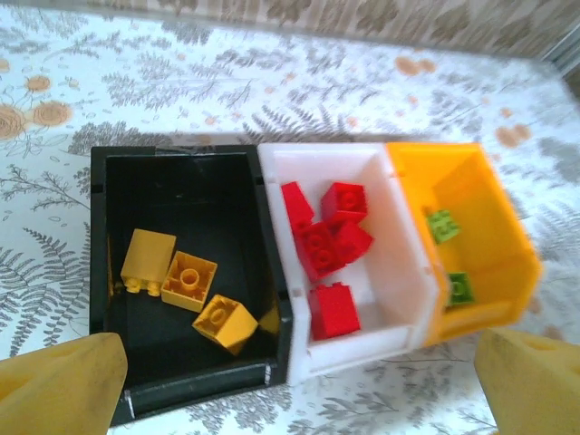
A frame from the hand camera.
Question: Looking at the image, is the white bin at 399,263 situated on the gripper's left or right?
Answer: Right

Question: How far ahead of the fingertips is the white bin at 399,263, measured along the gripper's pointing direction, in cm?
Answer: 18.6cm

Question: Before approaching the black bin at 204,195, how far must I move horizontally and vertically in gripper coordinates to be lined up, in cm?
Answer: 8.4cm left / 5.0cm down

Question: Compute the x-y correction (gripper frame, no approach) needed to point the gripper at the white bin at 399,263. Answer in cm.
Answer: 8.8cm right / 9.5cm down

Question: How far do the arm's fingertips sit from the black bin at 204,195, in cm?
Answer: 24.9cm

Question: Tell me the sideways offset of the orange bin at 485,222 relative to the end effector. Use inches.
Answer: 7.6in right

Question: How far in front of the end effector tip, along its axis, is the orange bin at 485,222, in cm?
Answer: 25.2cm

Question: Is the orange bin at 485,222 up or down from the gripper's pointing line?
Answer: Down

